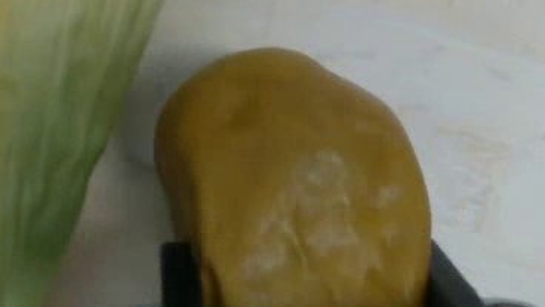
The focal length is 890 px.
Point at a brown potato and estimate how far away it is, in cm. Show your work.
Location: (310, 230)
Opposite edges: (202, 276), (428, 207)
Span in pixels = sqrt((428 - 202)^2 + (276 - 207)^2) = 236 px
Physical span: about 4.6 cm
Depth = focal length * physical span / span in pixels = 890 * 4.6 / 236 = 17.3 cm
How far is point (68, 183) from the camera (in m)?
0.19
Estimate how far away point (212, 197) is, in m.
0.17
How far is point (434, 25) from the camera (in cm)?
23.4
